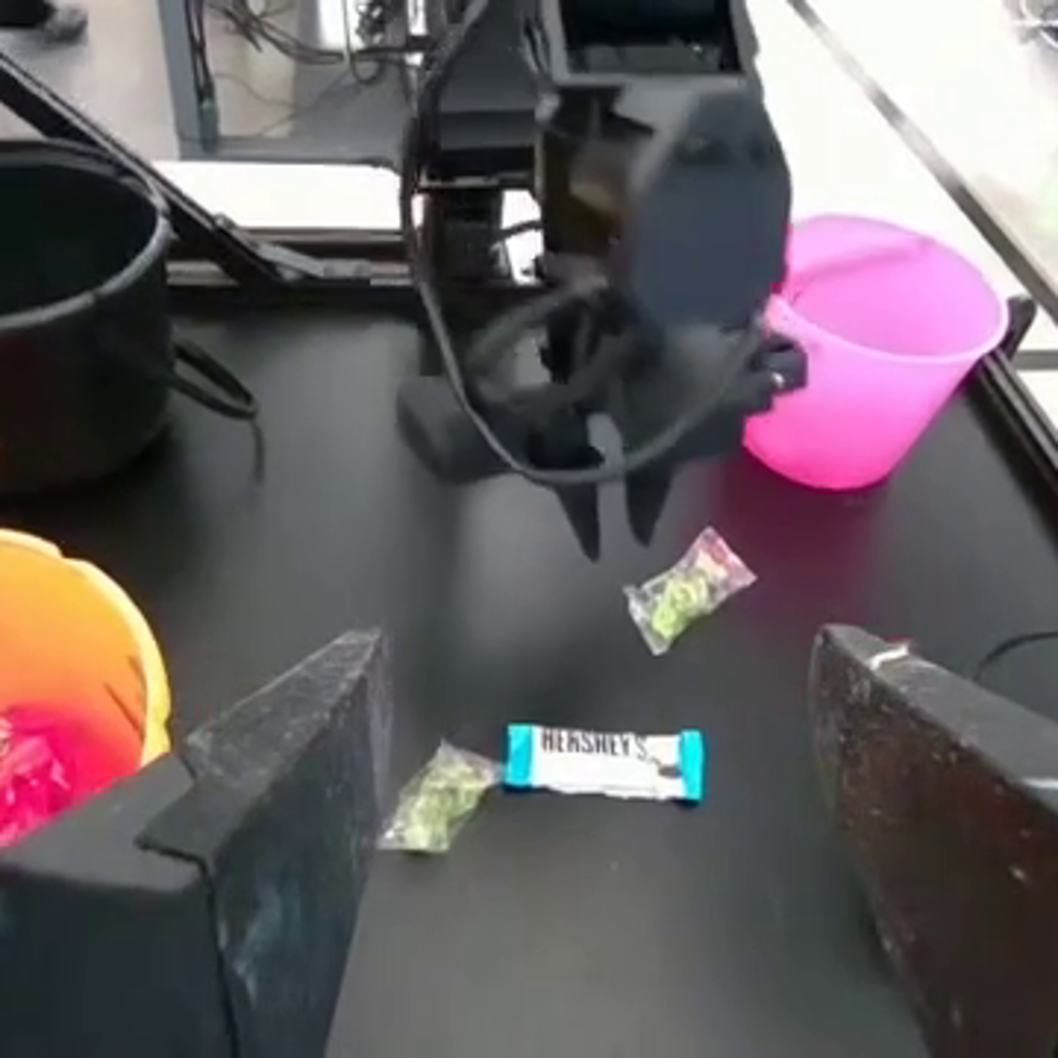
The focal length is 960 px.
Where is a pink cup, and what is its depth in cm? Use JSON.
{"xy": [886, 304], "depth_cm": 61.2}
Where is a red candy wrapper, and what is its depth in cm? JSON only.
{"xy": [13, 792], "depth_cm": 36.9}
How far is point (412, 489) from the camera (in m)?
0.56
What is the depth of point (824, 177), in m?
2.63
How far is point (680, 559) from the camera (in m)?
0.54
